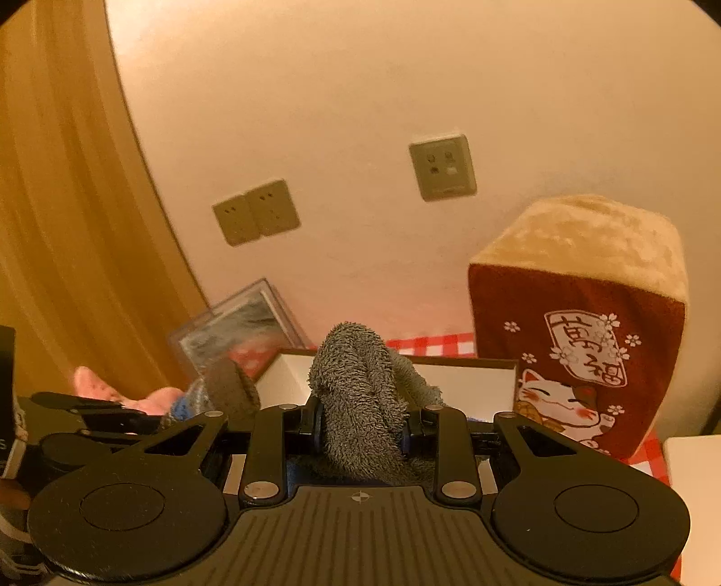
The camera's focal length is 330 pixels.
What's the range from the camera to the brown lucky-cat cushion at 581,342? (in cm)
27cm, roughly.

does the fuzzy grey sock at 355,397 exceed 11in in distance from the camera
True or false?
false

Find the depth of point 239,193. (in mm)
Roughly 560mm from the viewpoint.

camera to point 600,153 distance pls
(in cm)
Approximately 36cm.

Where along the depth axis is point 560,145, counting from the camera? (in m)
That's 0.38m.

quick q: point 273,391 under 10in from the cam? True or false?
false

